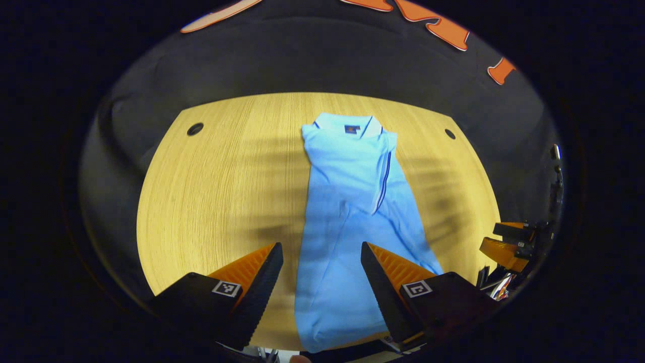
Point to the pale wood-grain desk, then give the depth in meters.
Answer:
(216,191), 0.276 meters

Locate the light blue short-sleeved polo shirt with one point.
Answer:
(352, 222)

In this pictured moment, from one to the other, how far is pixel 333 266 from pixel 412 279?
0.178 metres

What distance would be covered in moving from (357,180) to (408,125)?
30.2 centimetres

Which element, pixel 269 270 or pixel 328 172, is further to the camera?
pixel 328 172

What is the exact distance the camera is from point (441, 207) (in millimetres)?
302

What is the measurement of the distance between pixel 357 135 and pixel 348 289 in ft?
1.189

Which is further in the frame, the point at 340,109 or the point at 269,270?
the point at 340,109

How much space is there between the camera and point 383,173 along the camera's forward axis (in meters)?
0.319

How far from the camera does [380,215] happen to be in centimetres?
27.7

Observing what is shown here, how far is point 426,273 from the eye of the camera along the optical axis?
81mm

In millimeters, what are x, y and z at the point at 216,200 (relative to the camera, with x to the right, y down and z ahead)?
(-208, 33, 268)

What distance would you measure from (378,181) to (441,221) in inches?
7.46

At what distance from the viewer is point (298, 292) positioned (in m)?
0.209

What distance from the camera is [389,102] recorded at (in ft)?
1.536

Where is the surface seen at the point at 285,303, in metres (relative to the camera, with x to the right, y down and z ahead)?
(-0.062, 0.225, 0.196)

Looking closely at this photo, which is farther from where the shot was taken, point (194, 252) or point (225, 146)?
point (225, 146)

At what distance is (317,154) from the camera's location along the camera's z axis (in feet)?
1.073

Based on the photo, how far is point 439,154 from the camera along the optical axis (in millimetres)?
378
